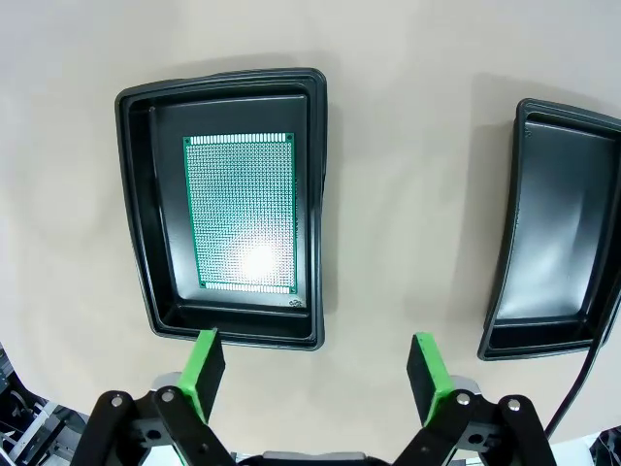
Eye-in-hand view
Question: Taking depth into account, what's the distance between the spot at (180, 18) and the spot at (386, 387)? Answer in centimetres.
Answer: Best guess: 34.4 cm.

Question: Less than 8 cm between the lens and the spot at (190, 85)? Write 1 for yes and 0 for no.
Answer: 0

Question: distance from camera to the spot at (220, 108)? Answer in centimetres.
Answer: It's 21.8 cm away.

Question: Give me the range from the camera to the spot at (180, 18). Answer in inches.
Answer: I'd estimate 7.8 in.

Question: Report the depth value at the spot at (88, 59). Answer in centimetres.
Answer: Maybe 21.1 cm.

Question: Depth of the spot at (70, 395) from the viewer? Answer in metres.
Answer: 0.369 m or so.

